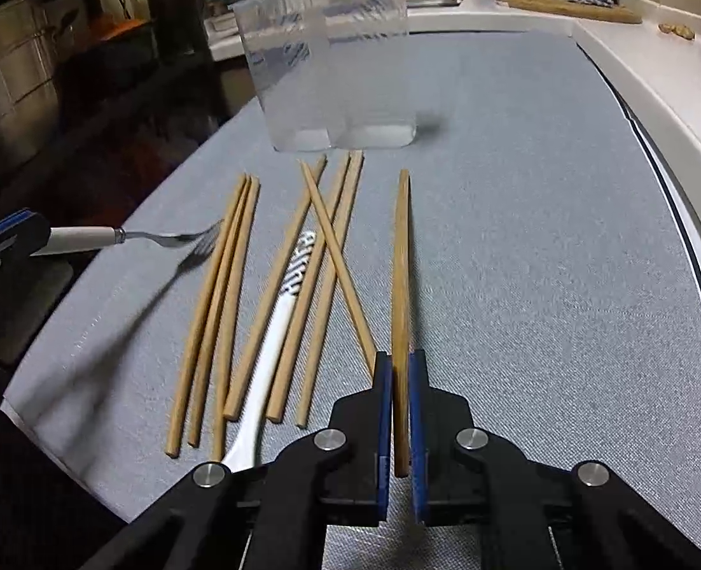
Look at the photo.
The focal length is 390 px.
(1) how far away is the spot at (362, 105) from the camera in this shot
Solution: Maybe 12.0 inches.
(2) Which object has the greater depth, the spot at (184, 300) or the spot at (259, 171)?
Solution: The spot at (259, 171), by depth.
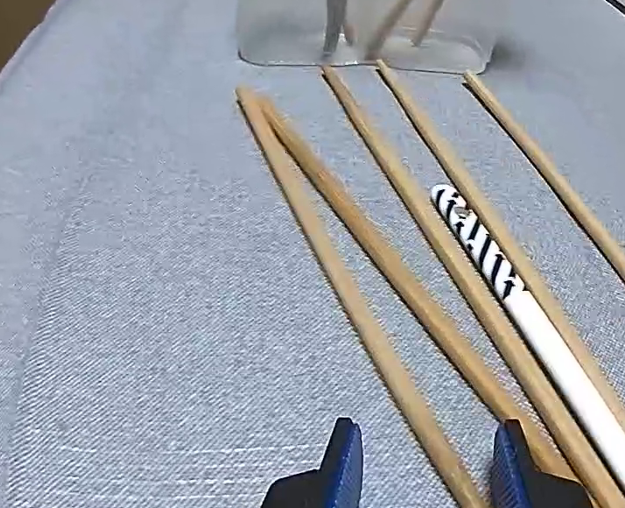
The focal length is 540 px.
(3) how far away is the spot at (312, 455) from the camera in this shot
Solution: Maybe 5.0 inches.
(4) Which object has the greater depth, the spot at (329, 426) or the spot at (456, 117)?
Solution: The spot at (456, 117), by depth.
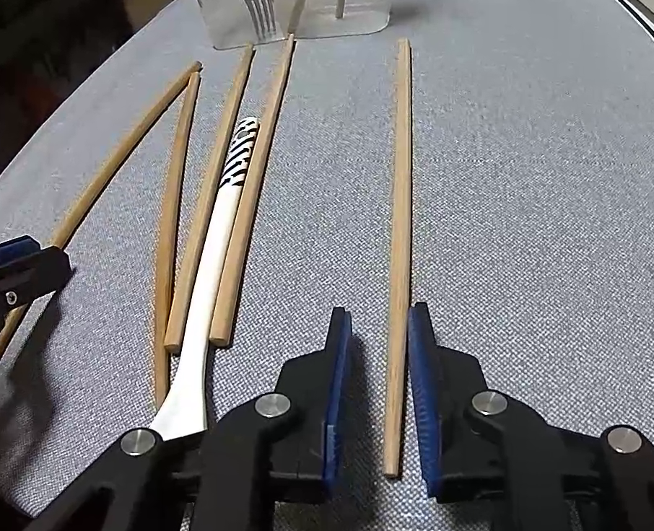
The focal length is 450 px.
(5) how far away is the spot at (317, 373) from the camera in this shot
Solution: Maybe 3.6 inches.
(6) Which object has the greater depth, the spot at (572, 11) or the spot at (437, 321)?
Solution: The spot at (572, 11), by depth.
